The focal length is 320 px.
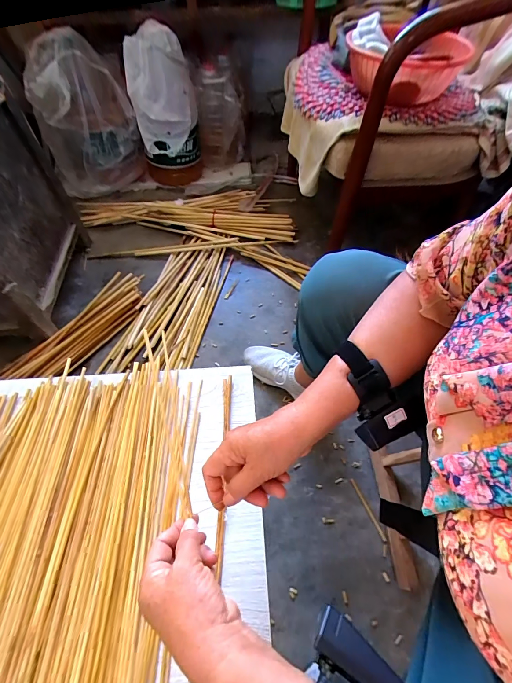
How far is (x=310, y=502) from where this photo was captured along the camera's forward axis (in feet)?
2.346

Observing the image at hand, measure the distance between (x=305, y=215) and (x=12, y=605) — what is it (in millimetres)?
1394

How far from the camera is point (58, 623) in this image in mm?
357

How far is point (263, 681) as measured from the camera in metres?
0.214

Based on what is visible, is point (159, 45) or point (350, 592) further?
point (159, 45)

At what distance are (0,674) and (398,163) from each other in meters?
1.107

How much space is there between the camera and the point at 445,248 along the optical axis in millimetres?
316

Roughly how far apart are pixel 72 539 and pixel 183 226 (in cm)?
101.9

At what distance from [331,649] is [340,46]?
4.066 feet

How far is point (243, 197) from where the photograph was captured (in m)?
1.268

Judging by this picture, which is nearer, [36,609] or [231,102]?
[36,609]

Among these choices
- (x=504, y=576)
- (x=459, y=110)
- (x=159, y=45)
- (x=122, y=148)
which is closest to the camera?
(x=504, y=576)

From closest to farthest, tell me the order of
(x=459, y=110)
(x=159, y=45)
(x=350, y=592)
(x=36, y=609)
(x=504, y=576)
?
(x=504, y=576)
(x=36, y=609)
(x=350, y=592)
(x=459, y=110)
(x=159, y=45)

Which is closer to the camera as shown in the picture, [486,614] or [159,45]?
[486,614]

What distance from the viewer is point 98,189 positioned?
1.345 meters

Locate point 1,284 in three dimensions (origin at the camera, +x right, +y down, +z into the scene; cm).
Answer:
(-56.6, -12.6, 71.1)

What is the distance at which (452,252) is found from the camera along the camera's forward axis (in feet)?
1.012

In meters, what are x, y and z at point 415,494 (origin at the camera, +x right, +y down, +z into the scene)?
(0.356, 0.343, 0.715)

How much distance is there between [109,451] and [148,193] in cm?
129.4

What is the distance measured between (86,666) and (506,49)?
4.708 ft

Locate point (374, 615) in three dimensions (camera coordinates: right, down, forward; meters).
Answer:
(0.226, 0.523, 0.609)

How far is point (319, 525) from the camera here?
2.265 feet

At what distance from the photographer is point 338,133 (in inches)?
29.89
